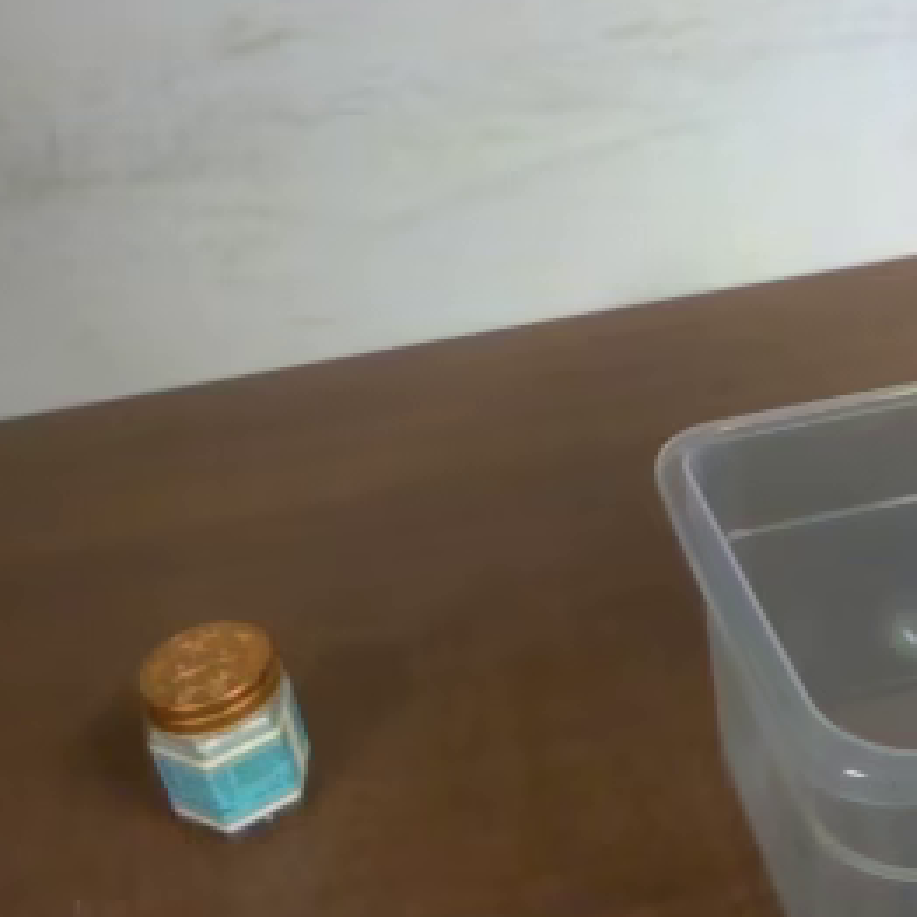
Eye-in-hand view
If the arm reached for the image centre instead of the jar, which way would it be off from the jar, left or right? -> right
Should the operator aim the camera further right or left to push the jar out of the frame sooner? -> right
